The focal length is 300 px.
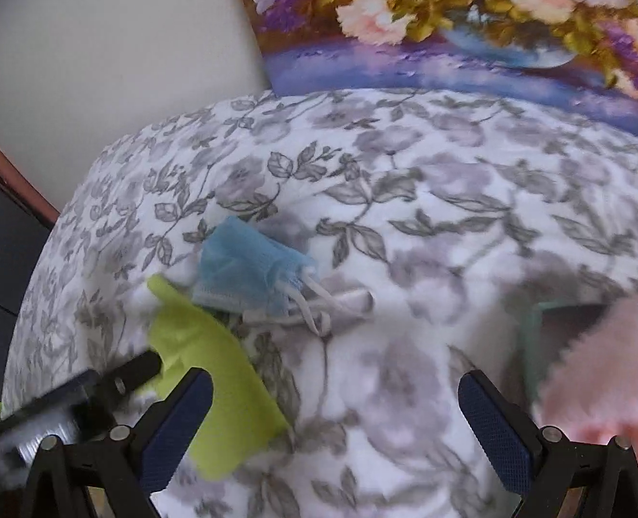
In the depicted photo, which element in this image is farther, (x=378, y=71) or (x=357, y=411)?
(x=378, y=71)

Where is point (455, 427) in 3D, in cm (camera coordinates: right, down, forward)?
(8.1, 9.9, 14.2)

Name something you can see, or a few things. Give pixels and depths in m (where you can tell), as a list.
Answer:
- plain cream wall (111,50)
- light-blue mask (251,272): 0.200 m

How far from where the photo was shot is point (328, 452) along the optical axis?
0.154m

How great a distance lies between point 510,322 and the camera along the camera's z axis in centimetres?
16.2

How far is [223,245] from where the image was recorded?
0.217 meters

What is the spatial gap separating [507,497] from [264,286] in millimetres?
216

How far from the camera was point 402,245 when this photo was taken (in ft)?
0.688

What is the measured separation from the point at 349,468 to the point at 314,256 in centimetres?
15.2

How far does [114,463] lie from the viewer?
4.7 centimetres

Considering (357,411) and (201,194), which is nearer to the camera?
(357,411)

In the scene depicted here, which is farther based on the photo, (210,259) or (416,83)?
(416,83)

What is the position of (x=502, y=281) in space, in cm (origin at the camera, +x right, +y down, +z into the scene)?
(12.7, 1.4, 17.6)

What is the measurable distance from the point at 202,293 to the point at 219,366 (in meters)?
0.057

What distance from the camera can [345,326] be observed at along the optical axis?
0.631 feet

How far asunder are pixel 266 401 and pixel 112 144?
0.673m

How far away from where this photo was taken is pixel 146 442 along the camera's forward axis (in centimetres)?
5.9

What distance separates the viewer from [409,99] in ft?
0.981
